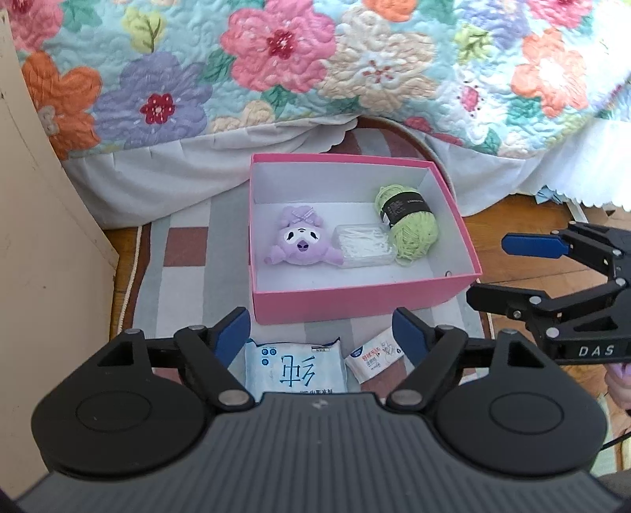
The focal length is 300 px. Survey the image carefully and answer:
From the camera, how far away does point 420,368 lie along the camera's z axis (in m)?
0.071

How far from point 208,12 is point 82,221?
306 millimetres

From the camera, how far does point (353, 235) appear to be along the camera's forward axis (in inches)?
16.97

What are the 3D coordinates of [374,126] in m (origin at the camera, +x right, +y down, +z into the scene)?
(0.097, -0.198, 0.469)

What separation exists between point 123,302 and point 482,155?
23.95 inches

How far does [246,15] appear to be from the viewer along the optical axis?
0.963ft

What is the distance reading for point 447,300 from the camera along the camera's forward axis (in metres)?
0.400

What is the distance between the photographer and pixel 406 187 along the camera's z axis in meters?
0.455

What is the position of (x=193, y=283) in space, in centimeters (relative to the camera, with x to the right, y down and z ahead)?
(-17.3, 5.6, 38.2)

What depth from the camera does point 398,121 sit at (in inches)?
16.96

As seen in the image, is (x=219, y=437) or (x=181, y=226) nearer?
(x=219, y=437)

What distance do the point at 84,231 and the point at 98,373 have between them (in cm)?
32.5

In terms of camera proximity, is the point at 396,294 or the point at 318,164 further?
the point at 318,164

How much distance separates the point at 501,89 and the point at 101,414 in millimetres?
510

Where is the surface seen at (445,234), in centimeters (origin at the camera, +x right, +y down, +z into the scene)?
(19.3, -1.3, 41.6)

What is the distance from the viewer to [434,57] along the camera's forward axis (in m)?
0.297

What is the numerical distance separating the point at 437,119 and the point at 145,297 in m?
0.493

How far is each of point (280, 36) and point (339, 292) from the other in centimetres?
33.3

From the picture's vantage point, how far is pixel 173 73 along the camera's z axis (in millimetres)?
287

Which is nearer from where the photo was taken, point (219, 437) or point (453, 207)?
point (219, 437)

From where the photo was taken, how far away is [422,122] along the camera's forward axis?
15.86 inches
